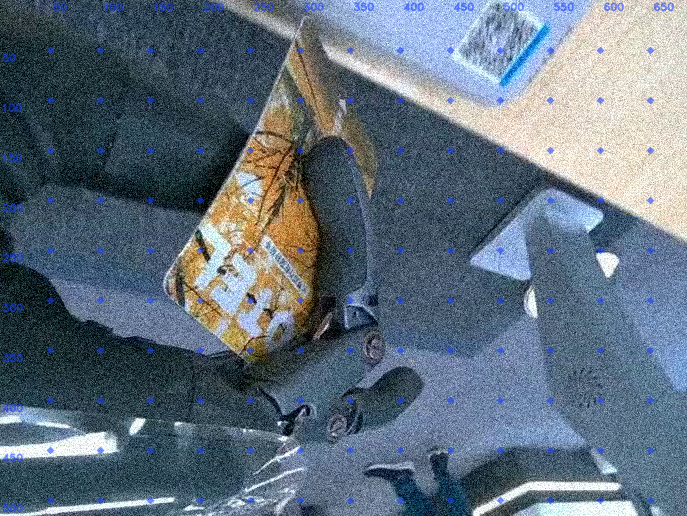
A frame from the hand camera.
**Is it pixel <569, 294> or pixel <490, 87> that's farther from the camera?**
pixel <569, 294>

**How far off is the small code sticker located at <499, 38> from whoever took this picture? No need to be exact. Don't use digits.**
fifteen centimetres

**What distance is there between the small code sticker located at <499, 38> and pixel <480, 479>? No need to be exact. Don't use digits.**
three hundred twelve centimetres

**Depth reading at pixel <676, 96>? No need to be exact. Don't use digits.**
twenty-two centimetres

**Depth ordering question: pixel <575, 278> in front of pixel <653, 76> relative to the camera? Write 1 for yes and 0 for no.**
0

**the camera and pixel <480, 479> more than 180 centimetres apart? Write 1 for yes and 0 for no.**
1

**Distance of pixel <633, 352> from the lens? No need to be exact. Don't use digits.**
one hundred nine centimetres

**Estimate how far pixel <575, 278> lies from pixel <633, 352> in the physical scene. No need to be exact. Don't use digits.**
twenty-one centimetres

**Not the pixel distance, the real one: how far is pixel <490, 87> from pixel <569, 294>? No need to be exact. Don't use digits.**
one hundred fourteen centimetres

